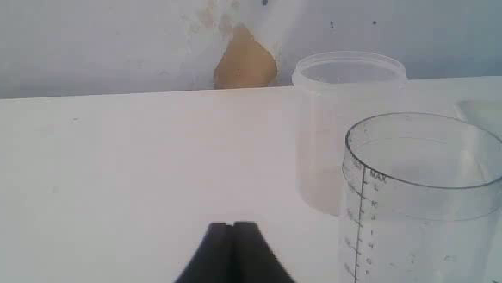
**How much approach distance remains between the fingertips and the measuring cup located at <422, 197>, in cm? A rough figure will do. Digits only.**
8

**The measuring cup located at <422, 197> on the left side of the tool? (yes/no)**
no

